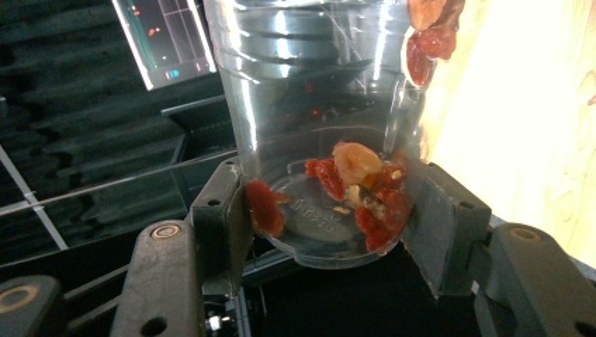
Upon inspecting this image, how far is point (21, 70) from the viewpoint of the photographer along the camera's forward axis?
1.661 metres

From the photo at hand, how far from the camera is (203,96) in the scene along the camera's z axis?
1.841 meters

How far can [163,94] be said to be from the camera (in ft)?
5.960

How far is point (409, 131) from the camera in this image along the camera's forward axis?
7.4 cm

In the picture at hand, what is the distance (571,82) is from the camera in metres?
0.237

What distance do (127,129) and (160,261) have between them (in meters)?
2.110

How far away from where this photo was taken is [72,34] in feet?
5.335

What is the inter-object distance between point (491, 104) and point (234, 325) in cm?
117.9

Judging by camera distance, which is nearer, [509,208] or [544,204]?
[544,204]

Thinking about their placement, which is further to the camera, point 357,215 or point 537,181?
point 537,181

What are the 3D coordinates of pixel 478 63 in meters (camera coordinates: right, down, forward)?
(0.186, -0.108, 0.312)

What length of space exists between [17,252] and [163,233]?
275.6 cm

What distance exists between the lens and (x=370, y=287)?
1.276m

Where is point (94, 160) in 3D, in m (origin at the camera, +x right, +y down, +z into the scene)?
(-1.291, -0.052, 1.925)

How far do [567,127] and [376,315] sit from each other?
1.113m

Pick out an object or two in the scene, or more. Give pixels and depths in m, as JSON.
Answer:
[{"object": "cup", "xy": [321, 141], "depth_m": 0.075}]

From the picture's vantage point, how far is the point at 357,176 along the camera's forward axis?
78mm
